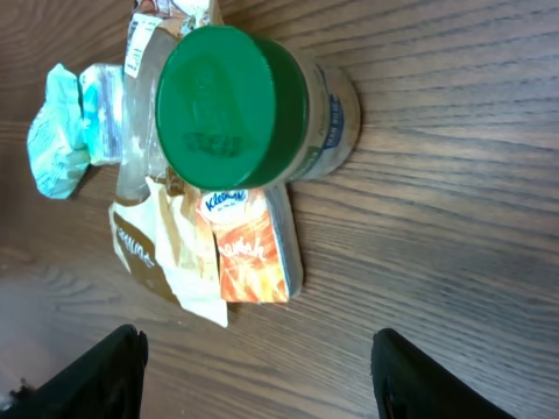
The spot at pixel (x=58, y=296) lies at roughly 42.6 centimeters from the camera.
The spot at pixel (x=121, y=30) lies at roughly 30.4 centimeters from the camera.
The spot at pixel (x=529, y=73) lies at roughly 16.0 centimeters from the camera.
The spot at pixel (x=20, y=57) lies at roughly 40.6 centimeters from the camera.
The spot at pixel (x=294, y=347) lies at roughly 24.6 centimeters from the camera.
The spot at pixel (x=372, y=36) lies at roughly 19.4 centimeters from the camera.
